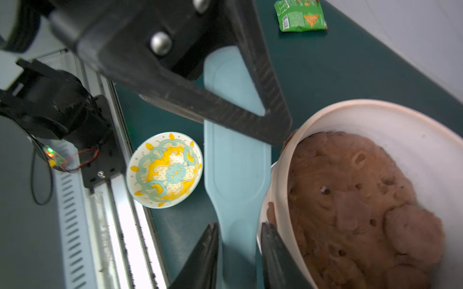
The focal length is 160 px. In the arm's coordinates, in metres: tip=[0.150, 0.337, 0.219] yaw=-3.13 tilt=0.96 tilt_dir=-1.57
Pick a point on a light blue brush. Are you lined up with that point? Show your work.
Light blue brush: pixel (237, 160)
Spot straight below the gripper: (235, 234)
Gap right in the image: about 0.000 m
Gap up in the image: about 0.029 m
Image right, in the arm's axes = (cos(yaw), sin(yaw)) = (cos(-3.13), sin(-3.13)) = (-1.000, -0.012)
Image up, in the arm's axes = (-sin(yaw), cos(yaw)) = (0.012, -1.000)
Move = gap right * image right + gap up * image up = 0.000 * (-1.000, -0.012) + 0.029 * (0.012, -1.000) = (0.000, -0.029) m
Target = tip + move = (0.150, 0.337) + (0.000, -0.029) = (0.150, 0.308) m
Length of the move = sqrt(0.000^2 + (-0.029)^2) = 0.029 m
Lined up (within 0.02 m)? 0.029 >= 0.02, so no
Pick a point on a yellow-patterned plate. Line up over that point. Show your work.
Yellow-patterned plate: pixel (164, 167)
Spot straight below the gripper: (235, 234)
Gap right in the image: about -0.138 m
Gap up in the image: about 0.112 m
Image right, in the arm's axes = (cos(yaw), sin(yaw)) = (cos(-3.13), sin(-3.13)) = (-1.000, -0.012)
Image up, in the arm's axes = (-sin(yaw), cos(yaw)) = (0.012, -1.000)
Move = gap right * image right + gap up * image up = -0.138 * (-1.000, -0.012) + 0.112 * (0.012, -1.000) = (0.139, -0.110) m
Target = tip + move = (0.150, 0.337) + (0.139, -0.110) = (0.289, 0.227) m
Length of the move = sqrt(0.139^2 + (-0.110)^2) = 0.177 m
Lined up before the move (within 0.02 m)? 0.177 >= 0.02, so no
